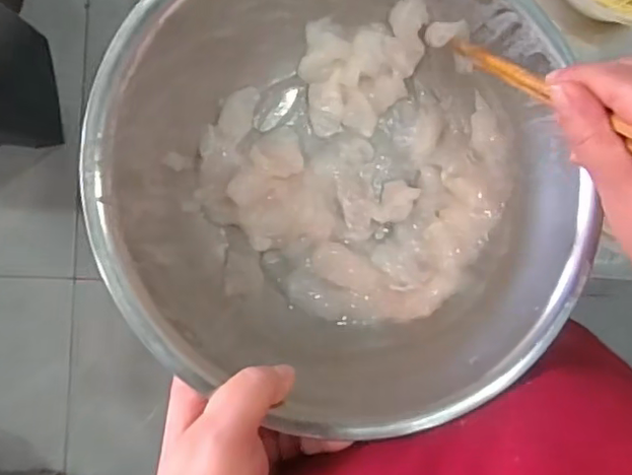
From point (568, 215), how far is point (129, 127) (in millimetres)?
260

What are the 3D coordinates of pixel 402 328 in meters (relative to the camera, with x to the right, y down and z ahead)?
(0.060, 0.062, 0.407)

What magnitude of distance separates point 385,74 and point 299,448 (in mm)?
248

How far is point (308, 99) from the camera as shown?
1.360ft

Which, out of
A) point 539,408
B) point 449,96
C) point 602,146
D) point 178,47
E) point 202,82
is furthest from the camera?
point 449,96

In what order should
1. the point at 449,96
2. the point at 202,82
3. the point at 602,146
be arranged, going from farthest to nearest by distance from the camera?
the point at 449,96, the point at 202,82, the point at 602,146

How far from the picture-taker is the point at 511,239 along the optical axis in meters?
0.392

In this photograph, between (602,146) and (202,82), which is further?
(202,82)

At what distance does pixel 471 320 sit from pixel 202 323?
0.556 feet

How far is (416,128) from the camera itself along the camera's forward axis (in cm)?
42.5

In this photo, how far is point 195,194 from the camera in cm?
39.9

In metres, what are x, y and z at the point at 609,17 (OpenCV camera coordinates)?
(0.268, -0.201, 0.507)

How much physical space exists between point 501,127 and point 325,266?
6.13 inches

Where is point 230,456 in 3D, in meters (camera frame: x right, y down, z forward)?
(-0.037, 0.099, 0.282)

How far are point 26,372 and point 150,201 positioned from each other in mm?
1311

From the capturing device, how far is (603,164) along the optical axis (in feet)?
0.845

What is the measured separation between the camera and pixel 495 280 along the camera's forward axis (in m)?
0.392

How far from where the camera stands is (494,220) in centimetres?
40.6

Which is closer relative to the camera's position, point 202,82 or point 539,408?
point 539,408

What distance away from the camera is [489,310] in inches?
14.99

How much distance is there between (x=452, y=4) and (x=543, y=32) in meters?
0.060

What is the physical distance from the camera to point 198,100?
38.4cm
